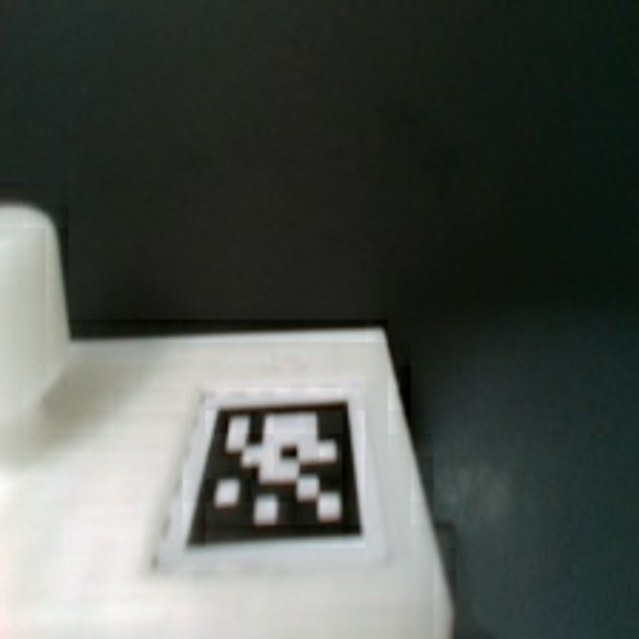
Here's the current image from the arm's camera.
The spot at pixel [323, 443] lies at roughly seven centimetres from the camera.
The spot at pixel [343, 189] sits eight centimetres from the camera.
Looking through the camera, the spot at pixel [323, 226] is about eight centimetres away.
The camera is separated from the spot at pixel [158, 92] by eight centimetres.
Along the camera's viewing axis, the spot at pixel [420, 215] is eight centimetres out.
